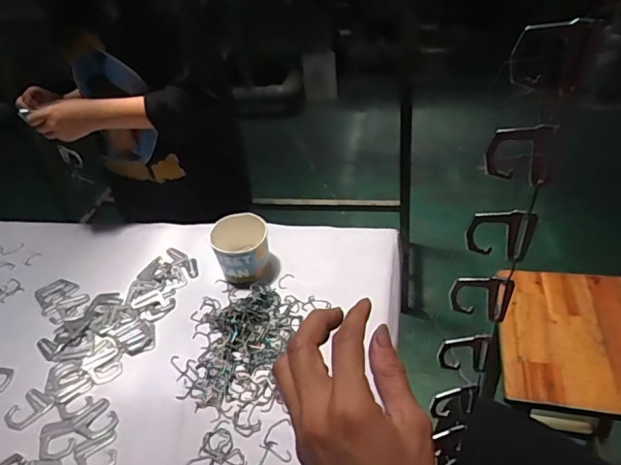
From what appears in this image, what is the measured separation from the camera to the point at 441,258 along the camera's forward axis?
2185 mm

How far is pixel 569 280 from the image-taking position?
99.1 centimetres

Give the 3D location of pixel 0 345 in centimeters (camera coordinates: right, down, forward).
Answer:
(-46.3, 16.9, 74.2)

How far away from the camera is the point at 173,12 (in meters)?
0.81

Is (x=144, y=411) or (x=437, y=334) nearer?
(x=144, y=411)

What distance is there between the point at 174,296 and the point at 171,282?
0.122ft

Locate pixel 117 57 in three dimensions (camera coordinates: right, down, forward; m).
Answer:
(-0.332, -0.301, 0.853)

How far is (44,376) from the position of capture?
684mm

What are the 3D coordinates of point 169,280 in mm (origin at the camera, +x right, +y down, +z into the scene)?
(-233, 80, 822)

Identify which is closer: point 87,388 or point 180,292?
point 87,388

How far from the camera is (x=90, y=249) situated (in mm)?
907

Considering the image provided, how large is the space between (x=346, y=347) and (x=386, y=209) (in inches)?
65.84

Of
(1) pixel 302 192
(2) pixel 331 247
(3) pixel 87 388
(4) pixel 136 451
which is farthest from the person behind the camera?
(1) pixel 302 192

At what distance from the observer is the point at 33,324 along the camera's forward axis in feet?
2.54

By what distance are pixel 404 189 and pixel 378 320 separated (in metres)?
1.25

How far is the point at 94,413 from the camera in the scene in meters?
0.62

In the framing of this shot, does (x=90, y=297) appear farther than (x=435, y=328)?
No

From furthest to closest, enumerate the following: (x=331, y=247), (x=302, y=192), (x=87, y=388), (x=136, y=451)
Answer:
1. (x=302, y=192)
2. (x=331, y=247)
3. (x=87, y=388)
4. (x=136, y=451)

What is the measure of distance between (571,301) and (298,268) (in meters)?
0.54

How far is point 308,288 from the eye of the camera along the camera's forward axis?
2.532 feet

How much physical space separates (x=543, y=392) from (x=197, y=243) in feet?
2.06

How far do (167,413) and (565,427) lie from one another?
565 millimetres

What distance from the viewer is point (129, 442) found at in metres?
0.59
